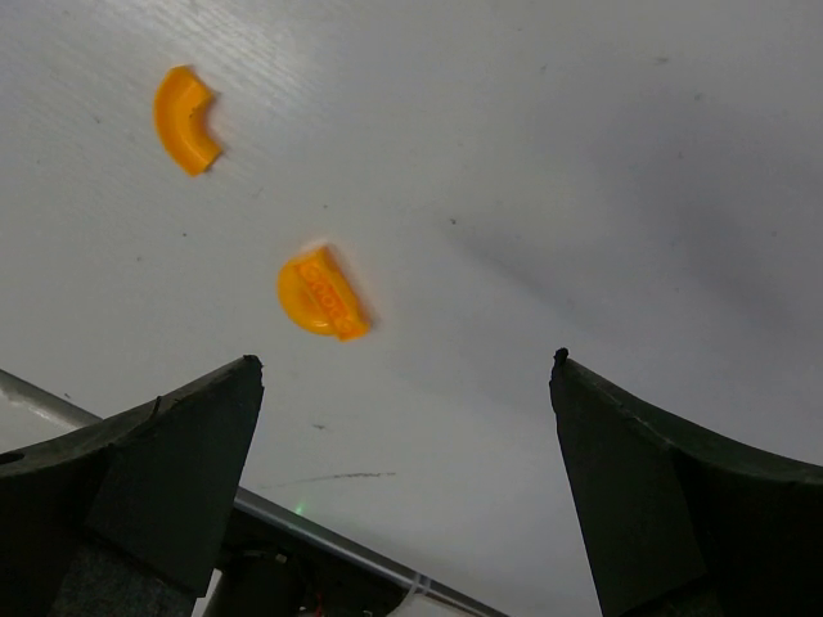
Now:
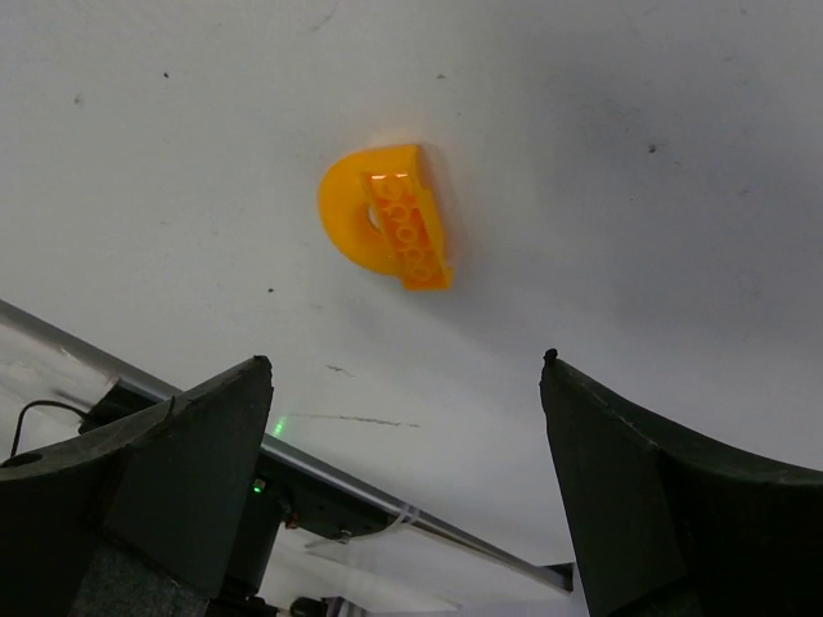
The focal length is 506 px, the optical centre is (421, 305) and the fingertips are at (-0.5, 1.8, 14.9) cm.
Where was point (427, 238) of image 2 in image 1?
[340, 301]
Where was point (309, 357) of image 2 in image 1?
[298, 421]
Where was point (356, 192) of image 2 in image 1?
[295, 280]
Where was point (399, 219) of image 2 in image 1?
[321, 291]
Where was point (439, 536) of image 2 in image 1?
[453, 607]
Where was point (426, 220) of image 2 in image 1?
[336, 289]
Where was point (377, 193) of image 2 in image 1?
[305, 278]
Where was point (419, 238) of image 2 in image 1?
[336, 302]
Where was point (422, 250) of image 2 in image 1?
[340, 309]
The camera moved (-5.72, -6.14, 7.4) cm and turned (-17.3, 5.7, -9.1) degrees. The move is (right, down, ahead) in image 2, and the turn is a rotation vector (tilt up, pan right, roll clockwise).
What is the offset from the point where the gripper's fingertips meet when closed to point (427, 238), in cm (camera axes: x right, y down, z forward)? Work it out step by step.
Same point in image 1: (340, 301)
Lens distortion: small
Without the rotation = (340, 301) rotated by (17.3, -5.7, 9.1) degrees = (296, 123)
Disparity in x = 296 − 427 = -131 px
Pixels from centre = 296 − 421 = -125 px
Depth = (focal length × move right − pixels from centre × move ahead) / disparity = (506 × (-5.72) − (-125) × 7.4) / (-131) = (-2894.32 − (-925)) / (-131) = -1969.32 / (-131) = 15.0 cm
Right of the camera = (x − centre x) × depth / focal length = (427 − 421) × 15.0 / 506 = 0.2 cm
Down from the camera = (y − centre y) × depth / focal length = (238 − 305) × 15.0 / 506 = -2.0 cm
Offset = (right, down, depth) − fingertips = (0.2, -2.0, 15.0) − (-0.5, 1.8, 14.9) = (0.7, -3.8, 0.1) cm
Would closing now pinch that exact spot? no
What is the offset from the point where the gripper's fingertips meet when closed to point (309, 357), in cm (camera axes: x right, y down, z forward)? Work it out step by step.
Same point in image 1: (298, 421)
Lens distortion: small
Without the rotation = (298, 421) rotated by (17.3, -5.7, 9.1) degrees = (241, 243)
Disparity in y = 243 − 357 = -114 px
Pixels from centre = 243 − 305 = -62 px
Depth = (focal length × move down − pixels from centre × move ahead) / disparity = (506 × (-6.14) − (-62) × 7.4) / (-114) = (-3106.84 − (-458.8)) / (-114) = -2648.04 / (-114) = 23.2 cm
Right of the camera = (x − centre x) × depth / focal length = (309 − 421) × 23.2 / 506 = -5.1 cm
Down from the camera = (y − centre y) × depth / focal length = (357 − 305) × 23.2 / 506 = 2.4 cm
Offset = (right, down, depth) − fingertips = (-5.1, 2.4, 23.2) − (-0.5, 1.8, 14.9) = (-4.6, 0.6, 8.3) cm
Would closing now pinch that exact spot? no
